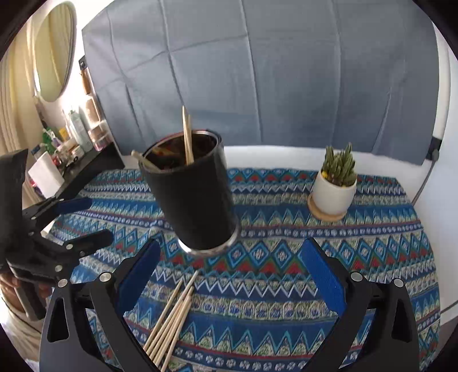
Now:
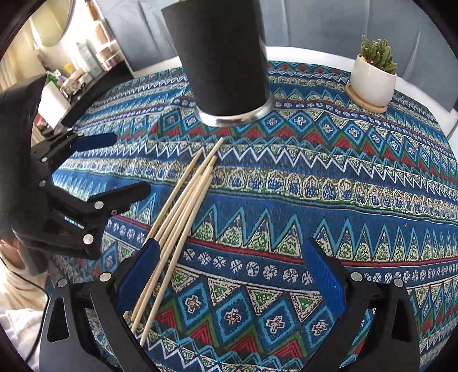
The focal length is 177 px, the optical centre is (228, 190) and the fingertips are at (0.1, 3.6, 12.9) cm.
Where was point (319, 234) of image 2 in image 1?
[264, 341]
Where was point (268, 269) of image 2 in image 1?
[229, 361]
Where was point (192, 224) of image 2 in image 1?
[180, 333]
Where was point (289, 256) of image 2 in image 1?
[243, 354]
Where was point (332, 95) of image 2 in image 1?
[293, 214]
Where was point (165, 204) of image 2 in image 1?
[159, 317]
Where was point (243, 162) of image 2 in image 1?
[212, 293]
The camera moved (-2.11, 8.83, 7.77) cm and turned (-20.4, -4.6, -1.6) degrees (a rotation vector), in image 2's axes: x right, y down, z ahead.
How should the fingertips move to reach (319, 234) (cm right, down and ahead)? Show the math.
In image 1: (264, 341)
Lens distortion: large, but it mostly cancels out here
Corrected for the turn = (264, 341) rotated by (20.4, 4.6, 1.6) degrees = (268, 257)
Parallax in x = 268 - 319 = -51 px
Pixels from centre = 268 - 228 = 40 px
Depth = (focal length * move right - pixels from centre * move ahead) / parallax = (177 * (-2.11) - 40 * 7.77) / (-51) = (-373.47 - 310.8) / (-51) = -684.27 / (-51) = 13.4 cm
Right of the camera ≈ 7.8 cm
Down from the camera ≈ 3.8 cm
From the fingertips = (right, down, depth) - fingertips = (7.8, 3.8, 13.4) - (0.1, 3.6, 12.9) = (7.7, 0.2, 0.5) cm
Would closing now pinch that exact spot? no
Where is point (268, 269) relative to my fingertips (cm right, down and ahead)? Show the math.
In image 1: (229, 361)
Lens distortion: too large to triangulate
Estimated depth ≈ 12.8 cm
Right of the camera ≈ 3.2 cm
Down from the camera ≈ 6.3 cm
From the fingertips = (right, down, depth) - fingertips = (3.2, 6.3, 12.8) - (0.1, 3.6, 12.9) = (3.1, 2.7, -0.1) cm
Would closing now pinch that exact spot? no
